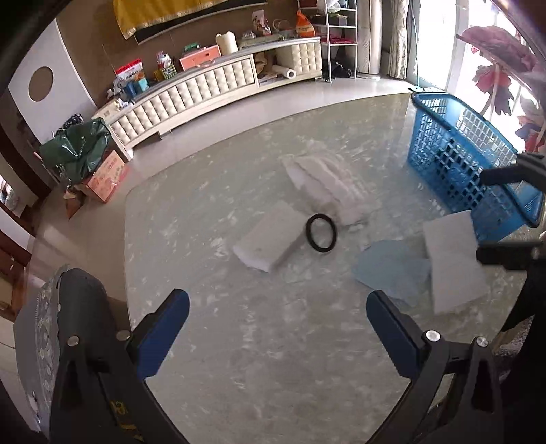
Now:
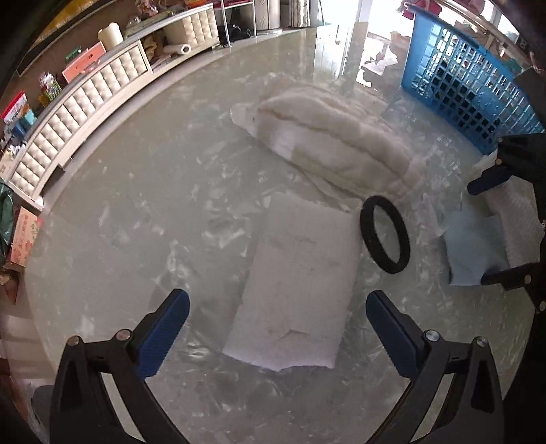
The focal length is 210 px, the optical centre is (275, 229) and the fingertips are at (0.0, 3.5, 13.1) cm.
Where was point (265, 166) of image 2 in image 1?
[286, 189]
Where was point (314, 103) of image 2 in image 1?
[317, 165]
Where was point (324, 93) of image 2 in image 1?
[334, 159]
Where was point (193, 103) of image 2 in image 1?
[269, 144]
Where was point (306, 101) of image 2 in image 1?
[314, 163]
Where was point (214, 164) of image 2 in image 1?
[266, 181]
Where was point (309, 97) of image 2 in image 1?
[318, 161]
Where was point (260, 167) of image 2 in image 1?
[284, 189]
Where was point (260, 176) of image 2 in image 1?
[282, 193]
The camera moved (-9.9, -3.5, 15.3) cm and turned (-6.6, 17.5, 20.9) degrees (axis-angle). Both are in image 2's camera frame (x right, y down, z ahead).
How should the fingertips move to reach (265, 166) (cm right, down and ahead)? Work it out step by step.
In image 1: (286, 189)
Lens distortion: small
Without the rotation = (286, 189) rotated by (6.6, -17.5, -20.9) degrees = (200, 172)
Parallax in x = 200 - 265 = -65 px
Pixels from centre = 200 - 275 = -75 px
Depth = (focal length · move right - pixels from centre · move ahead) / parallax = (210 · (-9.9) - (-75) · 15.3) / (-65) = (-2079 - (-1147.5)) / (-65) = -931.5 / (-65) = 14.3 cm
Right of the camera = (x - centre x) · depth / focal length = (265 - 275) · 14.3 / 210 = -0.7 cm
Down from the camera = (y - centre y) · depth / focal length = (166 - 229) · 14.3 / 210 = -4.3 cm
From the fingertips = (right, down, depth) - fingertips = (-0.7, -4.3, 14.3) - (0.0, 3.5, 13.1) = (-0.7, -7.8, 1.2) cm
Would the fingertips close on that exact spot? no
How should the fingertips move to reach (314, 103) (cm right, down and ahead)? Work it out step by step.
In image 1: (317, 165)
Lens distortion: significant, but it mostly cancels in the depth
Without the rotation = (317, 165) rotated by (6.6, -17.5, -20.9) degrees = (223, 138)
Parallax in x = 223 - 314 = -91 px
Pixels from centre = 223 - 275 = -52 px
Depth = (focal length · move right - pixels from centre · move ahead) / parallax = (210 · (-9.9) - (-52) · 15.3) / (-91) = (-2079 - (-795.6)) / (-91) = -1283.4 / (-91) = 14.1 cm
Right of the camera ≈ 3.0 cm
Down from the camera ≈ -9.8 cm
From the fingertips = (right, down, depth) - fingertips = (3.0, -9.8, 14.1) - (0.0, 3.5, 13.1) = (3.0, -13.3, 1.0) cm
Would the fingertips close on that exact spot? no
